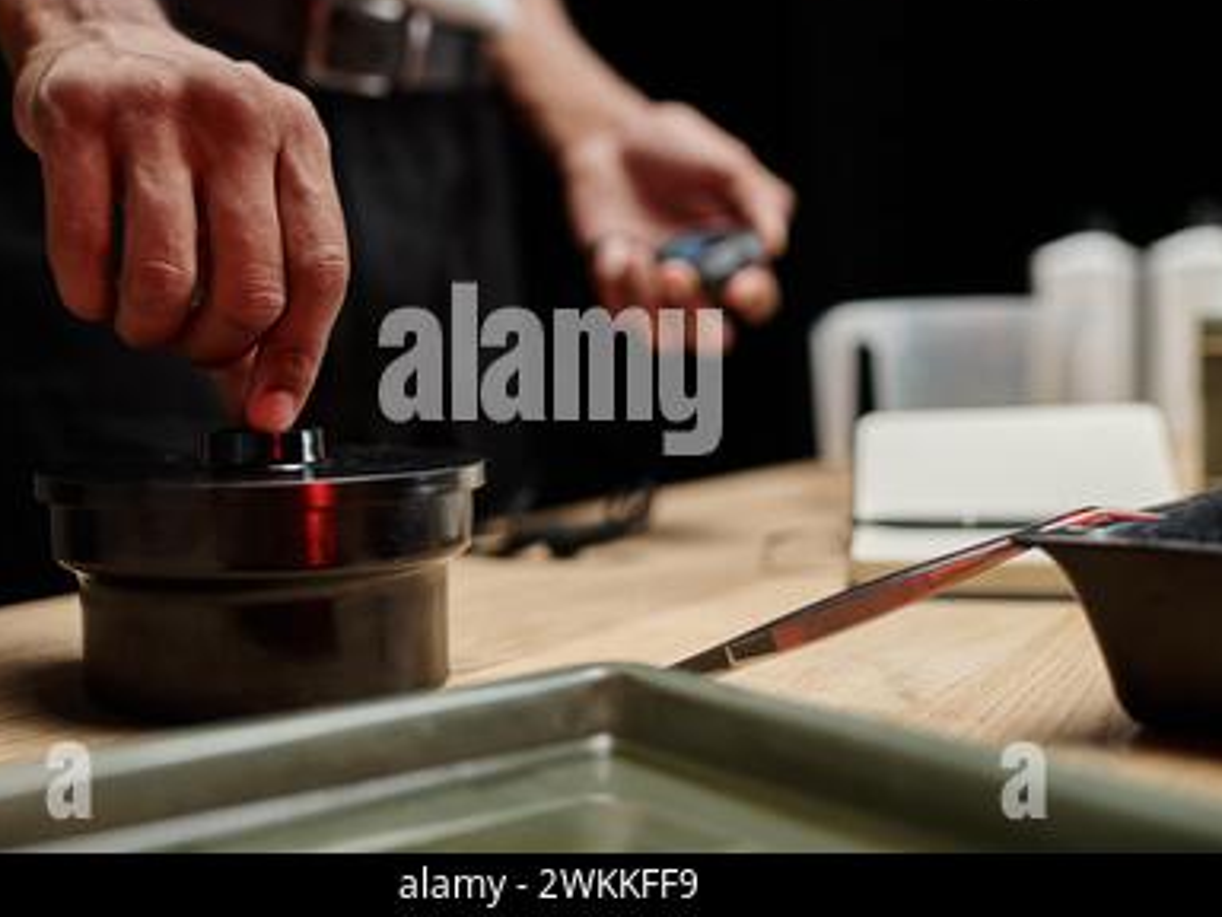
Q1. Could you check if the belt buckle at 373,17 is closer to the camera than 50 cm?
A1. No.

